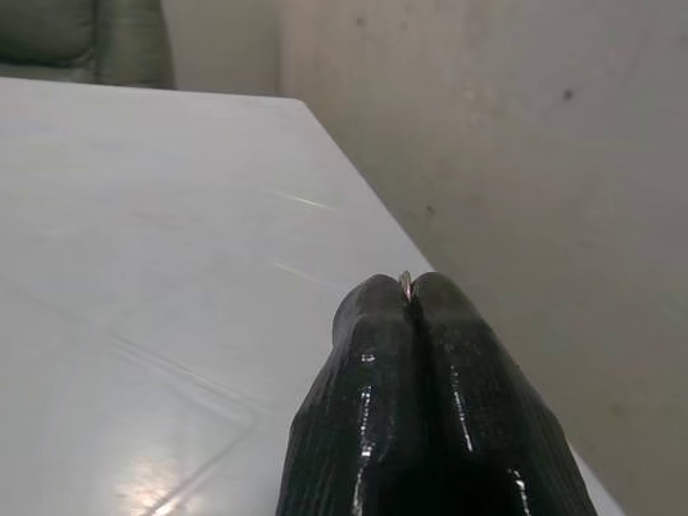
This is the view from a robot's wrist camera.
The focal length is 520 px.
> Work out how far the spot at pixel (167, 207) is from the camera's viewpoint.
43.5 cm
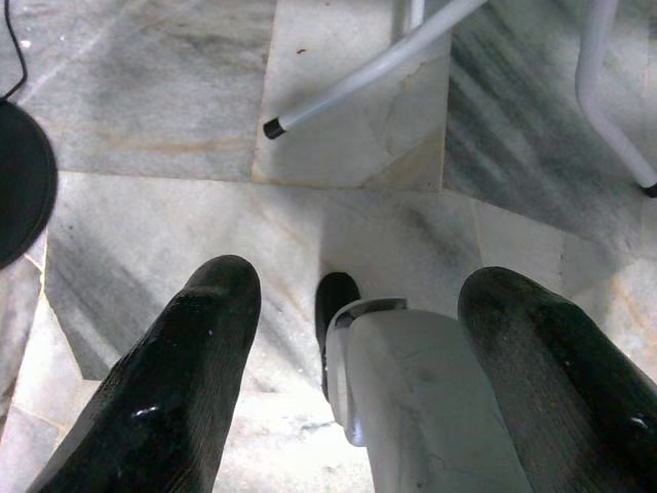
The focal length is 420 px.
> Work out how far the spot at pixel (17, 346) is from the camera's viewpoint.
62.9 cm
